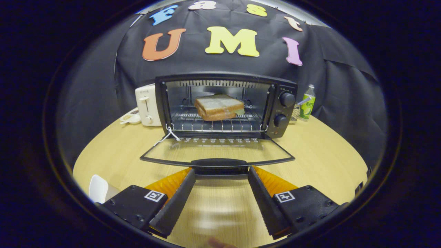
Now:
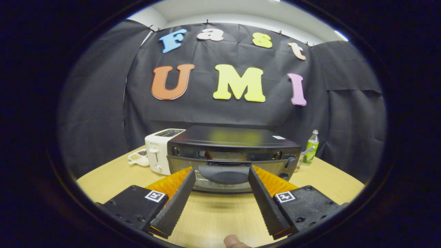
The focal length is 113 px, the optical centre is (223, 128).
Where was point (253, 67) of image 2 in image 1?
[246, 29]
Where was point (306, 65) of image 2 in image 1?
[302, 35]
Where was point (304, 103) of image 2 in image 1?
[299, 63]
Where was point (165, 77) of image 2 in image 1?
[156, 42]
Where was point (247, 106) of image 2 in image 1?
[241, 59]
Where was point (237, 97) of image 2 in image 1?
[230, 51]
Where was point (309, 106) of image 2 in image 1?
[305, 68]
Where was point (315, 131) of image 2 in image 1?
[311, 86]
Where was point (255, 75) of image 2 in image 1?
[248, 34]
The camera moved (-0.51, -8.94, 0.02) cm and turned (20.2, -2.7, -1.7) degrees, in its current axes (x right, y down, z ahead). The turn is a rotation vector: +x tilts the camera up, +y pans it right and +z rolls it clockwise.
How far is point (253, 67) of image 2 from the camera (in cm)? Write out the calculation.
Match in image 1: (246, 29)
Lens distortion: too large to triangulate
Depth by eye: about 71.4 cm
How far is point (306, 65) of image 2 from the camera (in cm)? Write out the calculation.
Match in image 1: (302, 35)
Lens distortion: too large to triangulate
Depth by eye: about 69.5 cm
